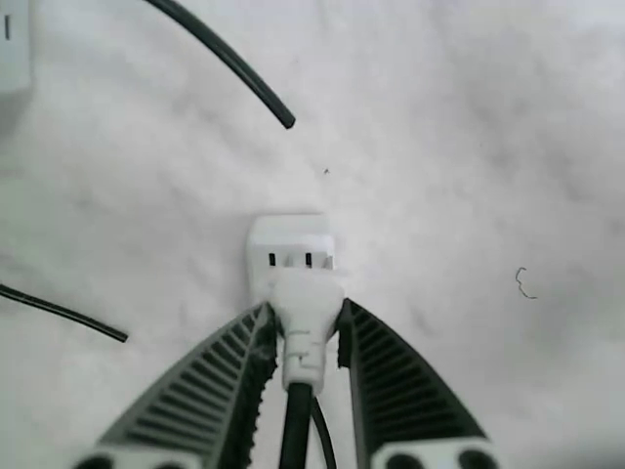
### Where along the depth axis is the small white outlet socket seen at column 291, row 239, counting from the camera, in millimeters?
Roughly 161 millimeters from the viewpoint.

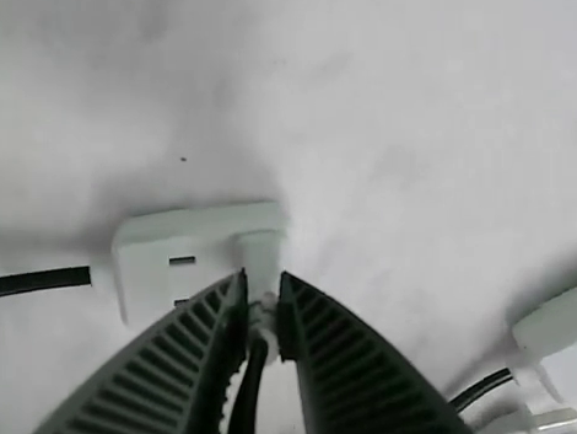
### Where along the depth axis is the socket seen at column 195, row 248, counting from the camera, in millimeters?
Roughly 152 millimeters from the viewpoint.

